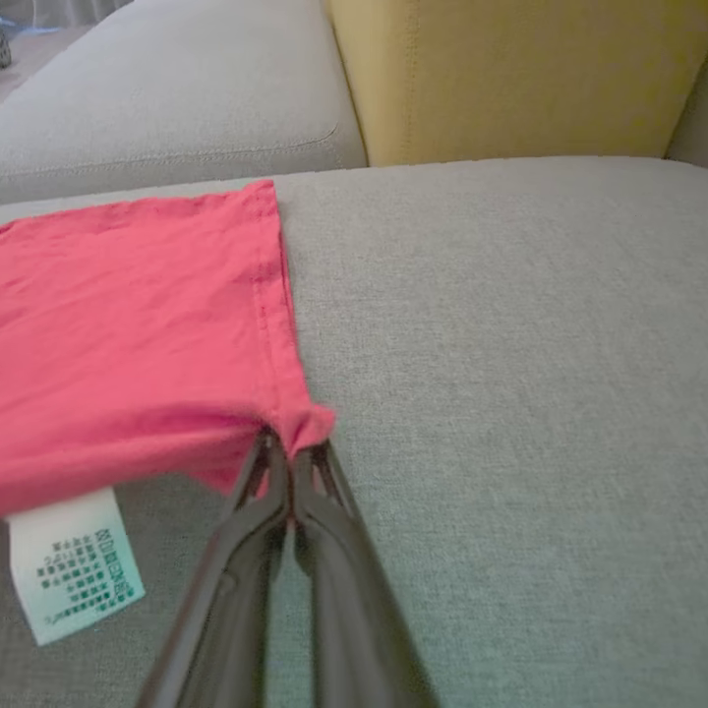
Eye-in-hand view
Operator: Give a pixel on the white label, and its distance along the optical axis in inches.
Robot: (72,566), 6.6 inches
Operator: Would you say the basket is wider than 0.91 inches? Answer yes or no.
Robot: This photo doesn't show any basket.
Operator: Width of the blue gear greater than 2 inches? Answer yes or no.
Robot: I can't see the blue gear here.
